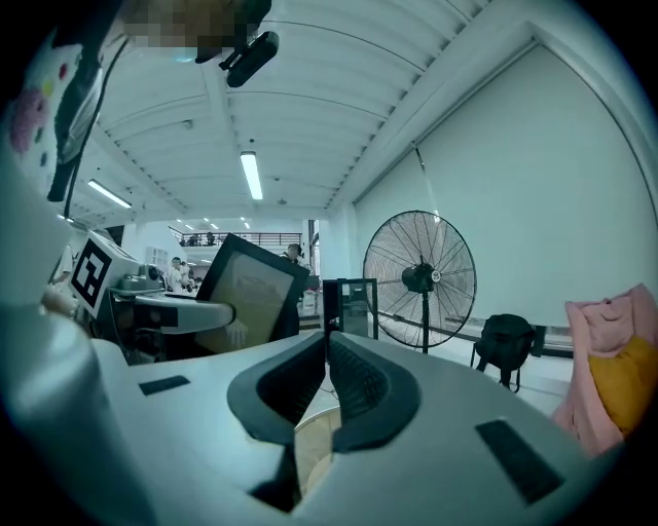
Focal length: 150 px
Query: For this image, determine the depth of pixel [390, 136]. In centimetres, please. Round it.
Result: ~153 cm
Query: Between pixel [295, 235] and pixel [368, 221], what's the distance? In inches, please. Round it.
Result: ~92 in
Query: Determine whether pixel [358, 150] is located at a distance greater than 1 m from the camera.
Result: yes
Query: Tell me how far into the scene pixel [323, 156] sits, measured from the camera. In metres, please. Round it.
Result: ~2.17 m
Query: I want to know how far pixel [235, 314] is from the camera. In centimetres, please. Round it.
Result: ~15 cm
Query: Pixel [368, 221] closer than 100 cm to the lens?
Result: no
